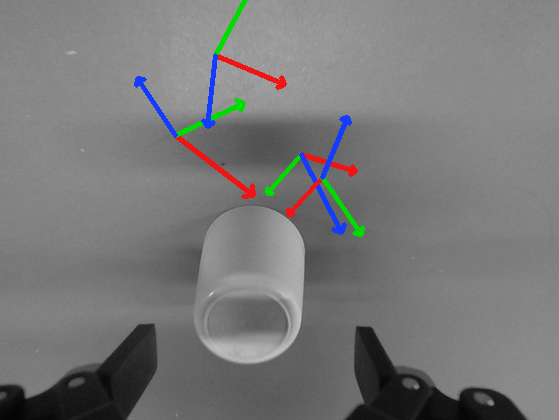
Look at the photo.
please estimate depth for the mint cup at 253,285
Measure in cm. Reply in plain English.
About 16.5cm.

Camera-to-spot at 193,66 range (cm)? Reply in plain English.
It's about 20.8cm away.

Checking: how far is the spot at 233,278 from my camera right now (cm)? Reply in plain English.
Looks like 17.0cm.

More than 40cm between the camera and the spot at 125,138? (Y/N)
N

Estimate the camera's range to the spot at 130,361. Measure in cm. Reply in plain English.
Roughly 12.3cm.

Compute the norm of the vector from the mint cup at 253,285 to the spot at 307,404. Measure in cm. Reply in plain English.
Roughly 19.8cm in a straight line.

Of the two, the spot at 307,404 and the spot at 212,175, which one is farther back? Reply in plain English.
The spot at 307,404 is more distant.

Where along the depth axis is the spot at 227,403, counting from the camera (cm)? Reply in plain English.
It's roughly 29.9cm from the lens.

